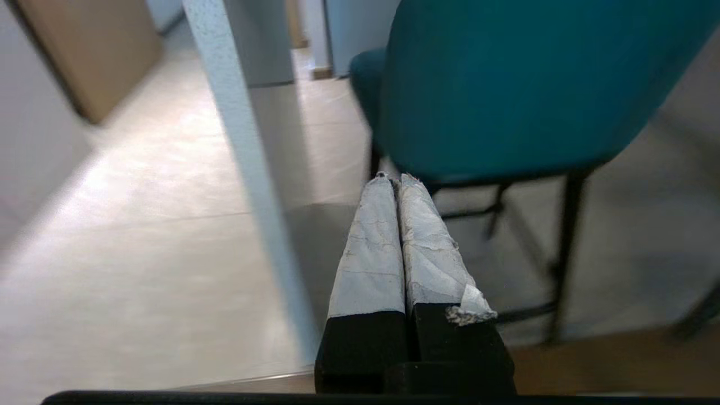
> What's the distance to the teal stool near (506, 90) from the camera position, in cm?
39 centimetres
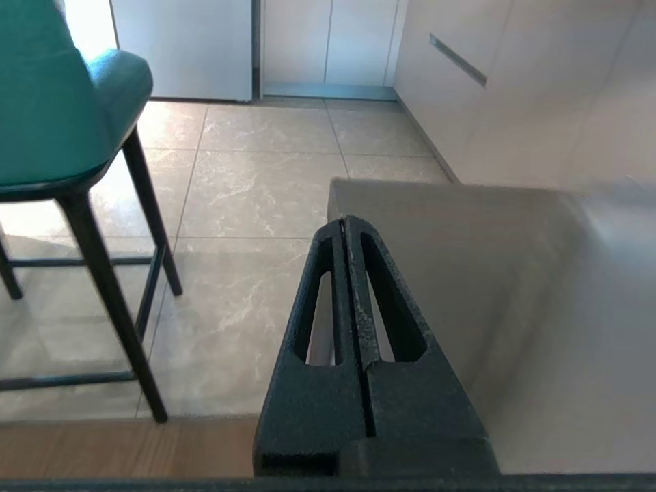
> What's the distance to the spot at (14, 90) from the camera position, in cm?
45 centimetres
